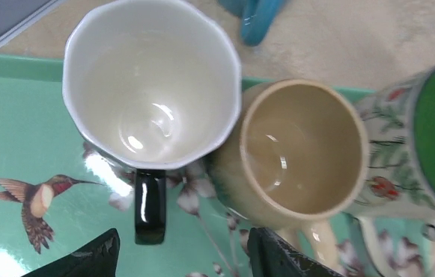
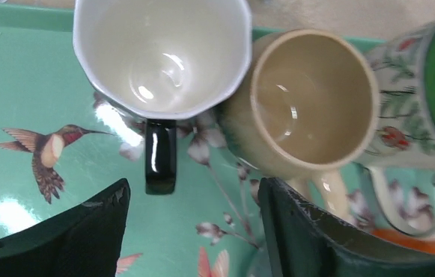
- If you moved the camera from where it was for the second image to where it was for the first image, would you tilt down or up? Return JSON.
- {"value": "up"}
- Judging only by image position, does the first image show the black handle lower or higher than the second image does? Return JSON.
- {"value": "lower"}
